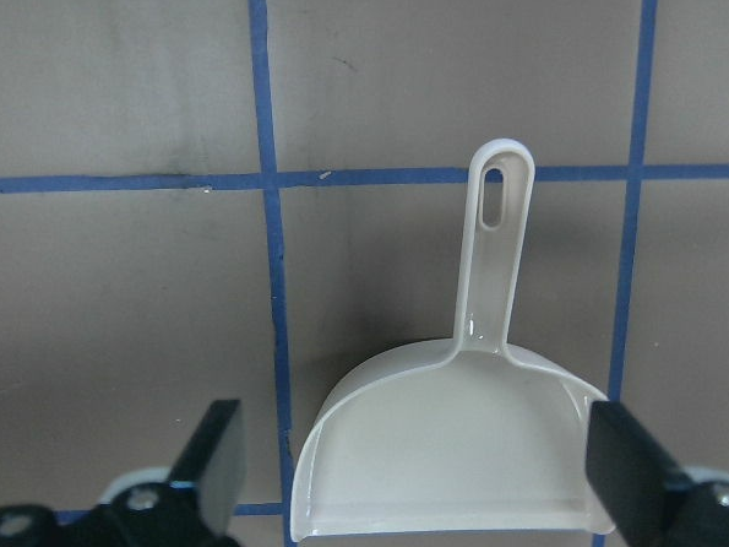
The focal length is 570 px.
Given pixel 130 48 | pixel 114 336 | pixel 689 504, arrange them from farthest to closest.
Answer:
pixel 114 336, pixel 130 48, pixel 689 504

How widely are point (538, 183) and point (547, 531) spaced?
25.7cm

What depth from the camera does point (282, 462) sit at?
0.404 m

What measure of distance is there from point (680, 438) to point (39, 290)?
0.463 meters

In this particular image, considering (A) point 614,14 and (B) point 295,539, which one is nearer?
(A) point 614,14

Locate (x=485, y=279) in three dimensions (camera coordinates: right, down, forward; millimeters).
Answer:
(83, 4, 385)

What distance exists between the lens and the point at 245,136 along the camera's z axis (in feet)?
1.206

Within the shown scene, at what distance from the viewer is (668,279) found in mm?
390

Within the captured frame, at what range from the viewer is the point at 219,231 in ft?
1.236

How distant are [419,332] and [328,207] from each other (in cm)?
10.6

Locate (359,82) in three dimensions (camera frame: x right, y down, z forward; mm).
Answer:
(-3, -122, 364)

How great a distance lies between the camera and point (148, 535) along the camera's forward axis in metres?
0.089

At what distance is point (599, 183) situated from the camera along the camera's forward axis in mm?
378

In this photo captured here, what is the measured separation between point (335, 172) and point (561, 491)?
11.11 inches

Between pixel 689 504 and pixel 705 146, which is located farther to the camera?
pixel 705 146

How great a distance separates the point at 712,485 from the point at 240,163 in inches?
12.78

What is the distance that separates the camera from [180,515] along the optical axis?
93mm

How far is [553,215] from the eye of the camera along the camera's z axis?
38.1 centimetres

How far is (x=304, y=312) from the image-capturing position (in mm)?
387

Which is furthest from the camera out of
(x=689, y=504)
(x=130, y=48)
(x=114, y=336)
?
(x=114, y=336)

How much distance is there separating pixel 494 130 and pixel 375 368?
0.575 feet

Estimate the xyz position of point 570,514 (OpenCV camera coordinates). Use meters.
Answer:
(0.152, 0.178, 0.415)

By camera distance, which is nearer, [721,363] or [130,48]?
[130,48]
